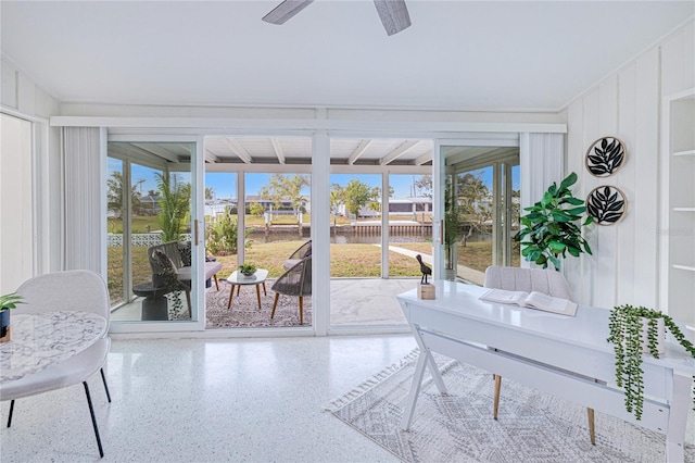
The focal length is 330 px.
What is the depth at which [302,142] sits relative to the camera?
4852 millimetres

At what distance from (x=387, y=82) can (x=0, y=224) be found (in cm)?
370

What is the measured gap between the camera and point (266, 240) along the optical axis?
608cm

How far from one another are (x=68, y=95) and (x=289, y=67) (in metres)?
2.13

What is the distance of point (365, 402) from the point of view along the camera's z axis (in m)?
2.18

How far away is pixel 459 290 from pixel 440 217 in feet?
4.82

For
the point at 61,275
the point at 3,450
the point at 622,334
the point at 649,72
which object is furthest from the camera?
the point at 649,72

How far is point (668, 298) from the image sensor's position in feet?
7.97

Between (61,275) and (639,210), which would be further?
(639,210)

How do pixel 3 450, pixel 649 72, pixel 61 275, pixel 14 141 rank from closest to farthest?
1. pixel 3 450
2. pixel 61 275
3. pixel 649 72
4. pixel 14 141

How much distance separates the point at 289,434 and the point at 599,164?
3.25 metres

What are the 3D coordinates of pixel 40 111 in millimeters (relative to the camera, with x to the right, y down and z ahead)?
(-2760, -1080, 2984)

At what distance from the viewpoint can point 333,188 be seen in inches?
242

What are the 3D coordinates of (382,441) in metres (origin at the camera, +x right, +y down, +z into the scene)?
(0.19, 1.14, 1.80)

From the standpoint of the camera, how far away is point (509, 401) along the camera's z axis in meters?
2.17

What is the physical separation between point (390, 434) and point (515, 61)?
2937 millimetres

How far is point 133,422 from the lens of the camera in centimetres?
198

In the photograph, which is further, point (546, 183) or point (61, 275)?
point (546, 183)

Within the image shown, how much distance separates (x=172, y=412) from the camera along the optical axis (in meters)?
2.08

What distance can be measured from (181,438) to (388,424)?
45.9 inches

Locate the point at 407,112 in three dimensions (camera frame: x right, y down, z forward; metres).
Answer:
(0.62, -1.22, 3.39)

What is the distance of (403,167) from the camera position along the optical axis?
242 inches

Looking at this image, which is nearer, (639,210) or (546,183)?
(639,210)
